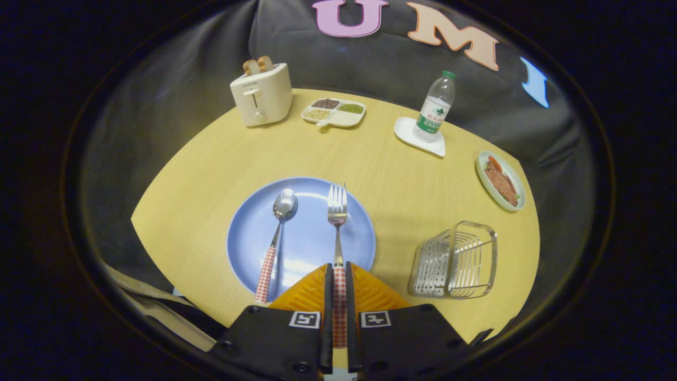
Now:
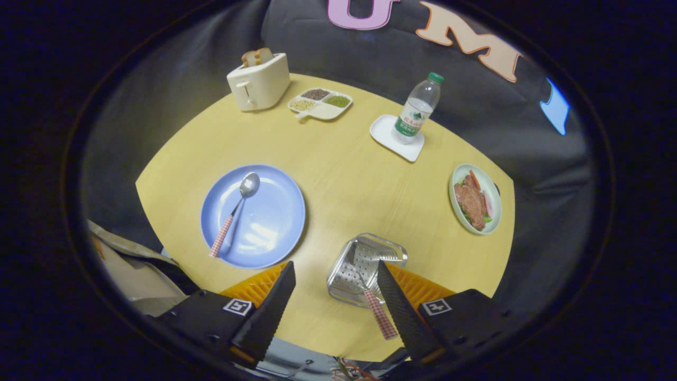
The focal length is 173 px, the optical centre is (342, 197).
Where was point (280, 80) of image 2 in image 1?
[286, 91]
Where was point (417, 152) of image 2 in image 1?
[442, 147]
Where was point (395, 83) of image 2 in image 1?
[396, 88]
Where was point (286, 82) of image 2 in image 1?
[290, 95]
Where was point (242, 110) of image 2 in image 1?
[248, 125]
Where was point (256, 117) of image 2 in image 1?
[268, 132]
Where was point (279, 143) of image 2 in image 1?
[306, 154]
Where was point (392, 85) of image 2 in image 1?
[392, 91]
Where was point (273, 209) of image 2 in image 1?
[326, 225]
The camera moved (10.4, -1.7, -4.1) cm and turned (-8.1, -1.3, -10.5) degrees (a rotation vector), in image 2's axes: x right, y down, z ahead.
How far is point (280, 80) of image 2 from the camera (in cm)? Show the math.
Match in image 1: (286, 91)
Lens distortion: too large to triangulate
Estimated depth ~ 38.0 cm
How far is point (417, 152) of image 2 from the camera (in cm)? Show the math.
Match in image 1: (442, 147)
Lens distortion: too large to triangulate
Estimated depth ~ 38.4 cm
